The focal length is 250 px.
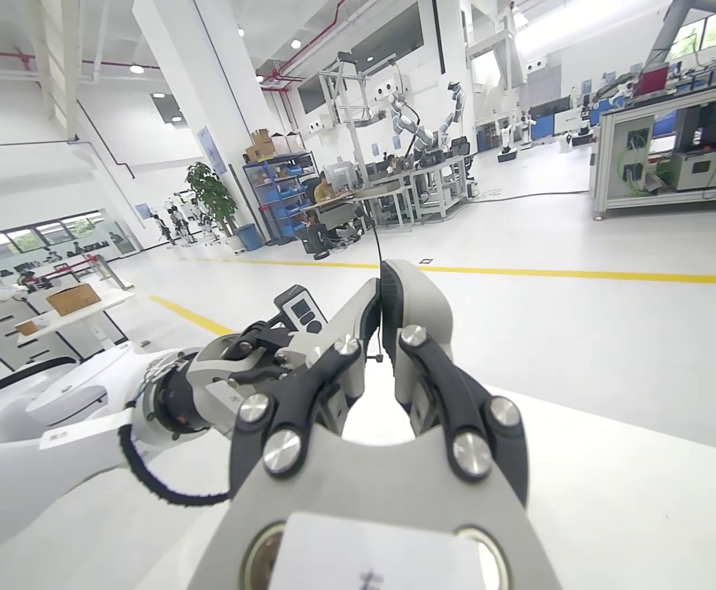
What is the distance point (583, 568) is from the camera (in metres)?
0.240

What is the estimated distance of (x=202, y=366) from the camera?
16.9 cm

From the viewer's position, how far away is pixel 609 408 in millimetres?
990

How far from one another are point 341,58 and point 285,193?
7.701ft

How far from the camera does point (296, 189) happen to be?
4.790 m

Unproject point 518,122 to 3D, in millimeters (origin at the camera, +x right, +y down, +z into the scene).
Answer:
(3010, -3322, 5395)

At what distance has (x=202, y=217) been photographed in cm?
573.8

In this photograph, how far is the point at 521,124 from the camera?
5.384 meters

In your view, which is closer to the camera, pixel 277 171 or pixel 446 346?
pixel 446 346

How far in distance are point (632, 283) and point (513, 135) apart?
5311 millimetres

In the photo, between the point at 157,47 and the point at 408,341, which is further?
the point at 157,47

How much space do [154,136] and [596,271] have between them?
8333mm

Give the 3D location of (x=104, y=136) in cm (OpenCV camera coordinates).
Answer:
(-580.0, -295.2, 524.7)

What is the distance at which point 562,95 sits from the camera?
486.7 centimetres

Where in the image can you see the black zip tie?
(377, 240)

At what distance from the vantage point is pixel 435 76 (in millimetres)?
5200

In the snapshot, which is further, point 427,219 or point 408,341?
point 427,219

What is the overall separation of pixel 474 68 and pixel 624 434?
22.360ft
